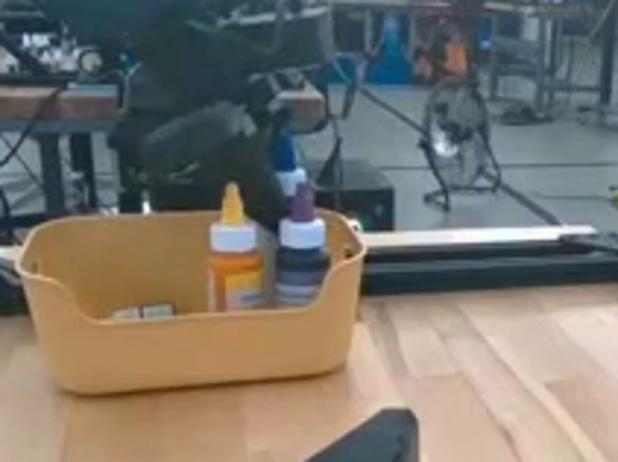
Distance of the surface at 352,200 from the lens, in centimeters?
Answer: Close to 291.6 centimeters.
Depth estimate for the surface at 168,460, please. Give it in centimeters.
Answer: Depth: 52.1 centimeters.
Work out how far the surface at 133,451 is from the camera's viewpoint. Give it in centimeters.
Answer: About 53.1 centimeters from the camera.
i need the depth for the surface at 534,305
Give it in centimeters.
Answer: Roughly 74.4 centimeters from the viewpoint.
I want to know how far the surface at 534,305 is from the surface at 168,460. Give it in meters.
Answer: Just about 0.343 meters.
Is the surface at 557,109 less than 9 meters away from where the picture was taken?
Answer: Yep
